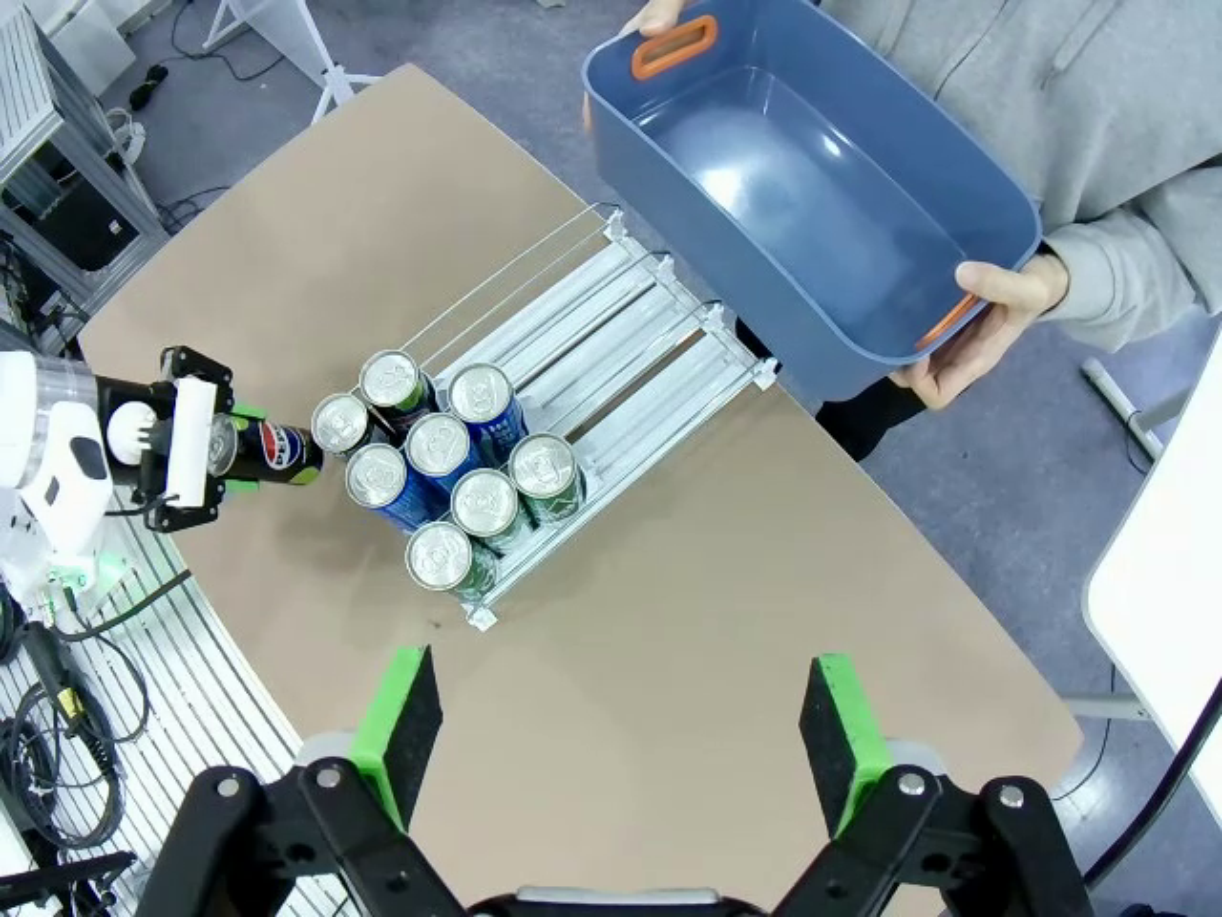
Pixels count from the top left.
(1) i wonder if the green can at (545, 469) is wider than 6 centimetres
Solution: no
(2) Need depth of the green can at (545, 469) from the camera.
Solution: 51.6 centimetres
